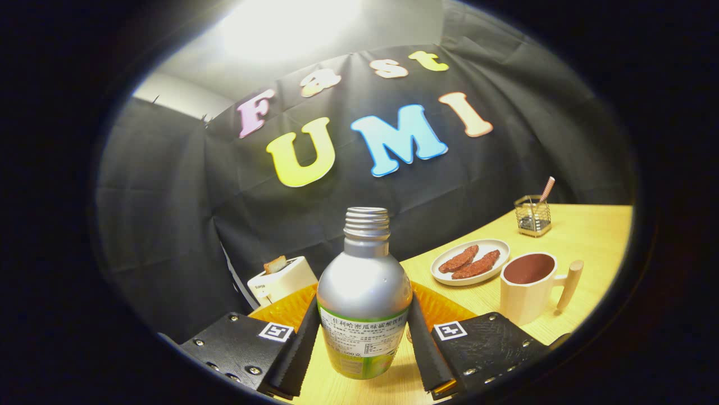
**Question:** Answer this for the image: the orange ribbed coaster @ (x=444, y=309) closer to the camera than the white oval plate @ (x=471, y=262)? Write 1 for yes and 0 for no.
**Answer:** 1

**Question:** Is the distance from the camera to the small white toaster @ (x=282, y=278) smaller than the distance from the camera to the silver aluminium bottle @ (x=364, y=304)? Write 1 for yes and 0 for no.
**Answer:** 0

**Question:** Depth estimate for the spot at pixel (x=230, y=133), please.
**Answer:** 75.9 centimetres

**Question:** Measure how far the orange ribbed coaster @ (x=444, y=309) and the white oval plate @ (x=471, y=262) are from each other.
**Answer:** 38.6 centimetres

